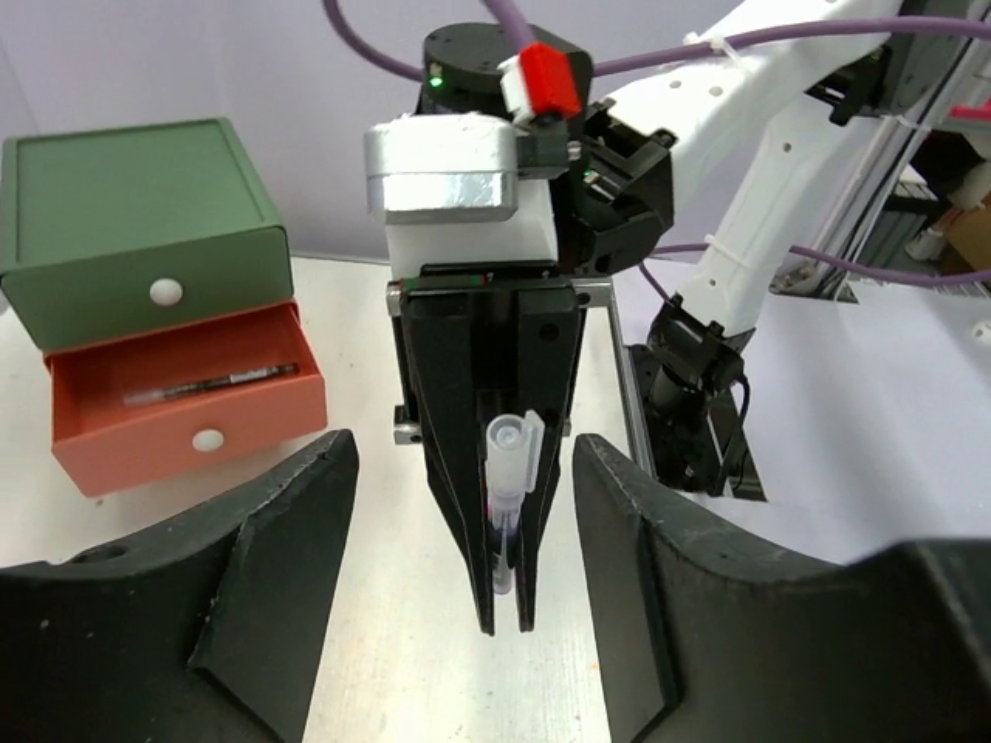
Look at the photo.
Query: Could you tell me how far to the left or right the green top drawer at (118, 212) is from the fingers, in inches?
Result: Roughly 10.5 in left for the green top drawer at (118, 212).
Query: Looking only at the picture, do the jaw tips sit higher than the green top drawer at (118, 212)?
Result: No.
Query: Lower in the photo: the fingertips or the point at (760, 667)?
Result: In the photo, the point at (760, 667) appears lower than the fingertips.
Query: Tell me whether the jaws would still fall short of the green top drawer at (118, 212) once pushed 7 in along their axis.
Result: yes
